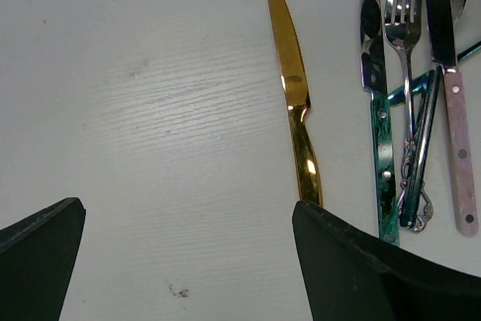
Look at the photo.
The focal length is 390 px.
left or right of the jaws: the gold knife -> right
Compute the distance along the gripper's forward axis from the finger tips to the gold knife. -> 0.157 metres
